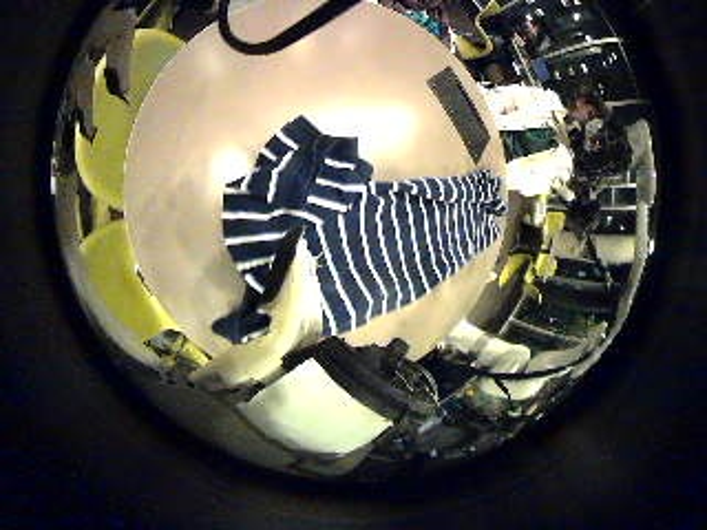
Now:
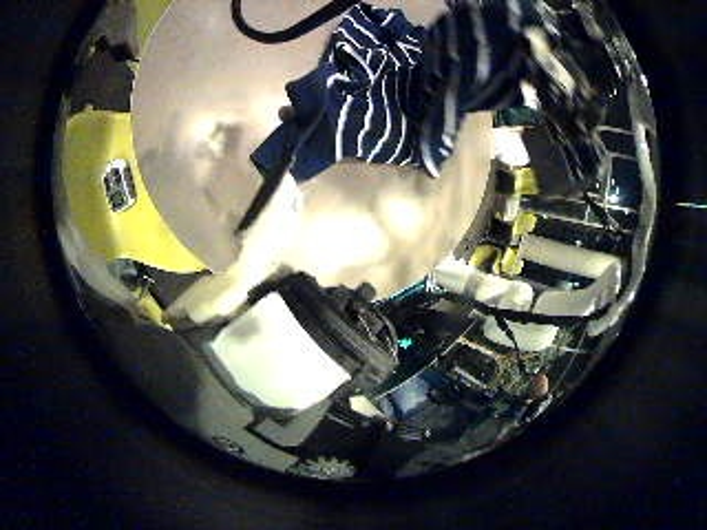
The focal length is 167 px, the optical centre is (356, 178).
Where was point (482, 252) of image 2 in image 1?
[514, 262]
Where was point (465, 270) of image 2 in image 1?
[475, 333]
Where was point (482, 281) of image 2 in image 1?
[485, 347]
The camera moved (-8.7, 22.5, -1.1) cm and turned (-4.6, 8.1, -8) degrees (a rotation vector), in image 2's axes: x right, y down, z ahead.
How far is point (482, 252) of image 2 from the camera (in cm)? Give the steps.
Match in image 1: (514, 262)
Lens distortion: too large to triangulate
Depth ≈ 214.9 cm
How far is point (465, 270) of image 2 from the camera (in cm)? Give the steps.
Match in image 1: (475, 333)
Lens distortion: too large to triangulate
Depth ≈ 40.3 cm
